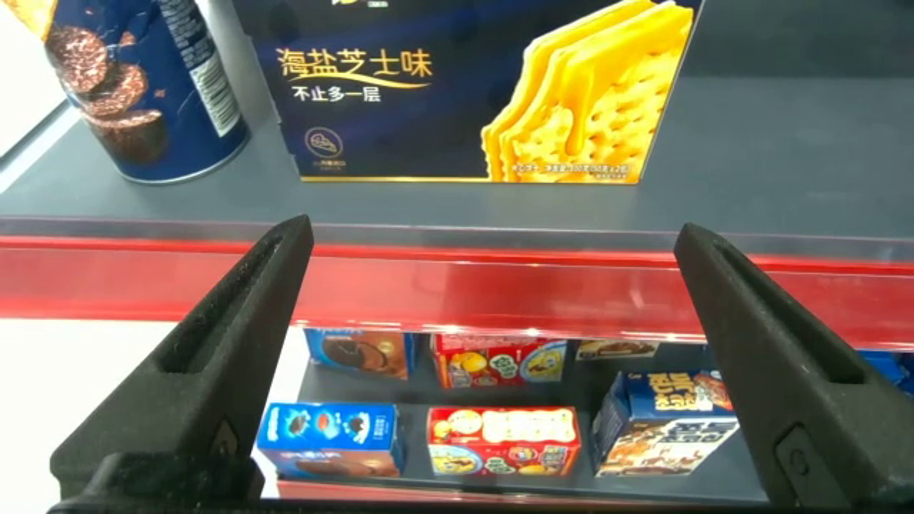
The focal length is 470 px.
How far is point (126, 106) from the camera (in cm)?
19.0
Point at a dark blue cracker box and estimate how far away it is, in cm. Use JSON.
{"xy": [322, 440], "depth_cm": 45.7}
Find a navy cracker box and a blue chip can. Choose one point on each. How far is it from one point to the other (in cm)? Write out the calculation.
Navy cracker box: at (433, 90), depth ≈ 18.0 cm
Blue chip can: at (132, 47), depth ≈ 17.8 cm
Difference in the image plane ≈ 11.7 cm
Depth difference = 18.0 - 17.8 = 0.2 cm
Total distance = sqrt(difference in the image plane^2 + depth difference^2) = sqrt(11.7^2 + 0.2^2) = 11.7 cm
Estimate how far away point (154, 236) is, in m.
0.202
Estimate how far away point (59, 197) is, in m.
0.214
